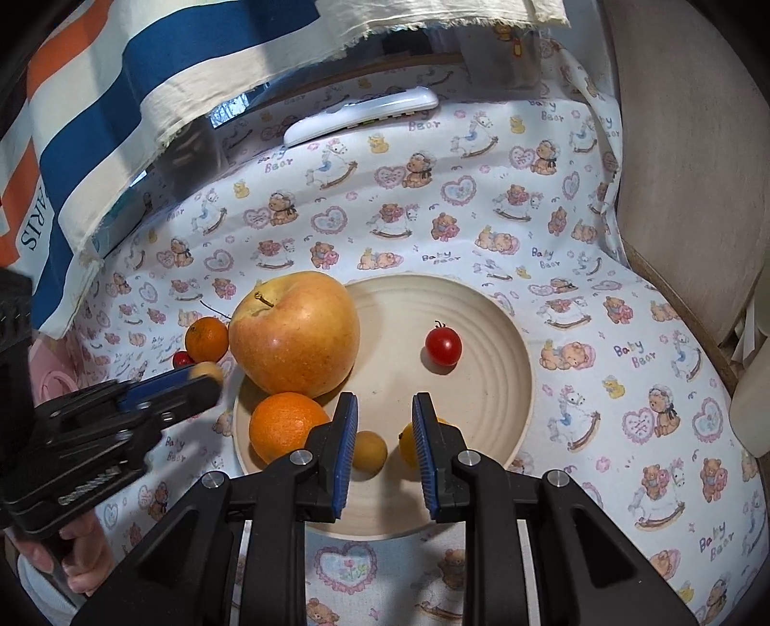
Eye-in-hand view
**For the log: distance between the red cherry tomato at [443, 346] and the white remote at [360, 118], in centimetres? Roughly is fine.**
roughly 20 centimetres

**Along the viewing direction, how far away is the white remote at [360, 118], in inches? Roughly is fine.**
That's 8 inches.

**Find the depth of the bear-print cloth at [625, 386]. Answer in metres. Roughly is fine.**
Estimated at 0.15 metres.

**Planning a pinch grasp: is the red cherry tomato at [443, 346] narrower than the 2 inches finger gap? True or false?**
true

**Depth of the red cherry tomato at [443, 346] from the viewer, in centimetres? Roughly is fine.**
Roughly 18 centimetres from the viewpoint.

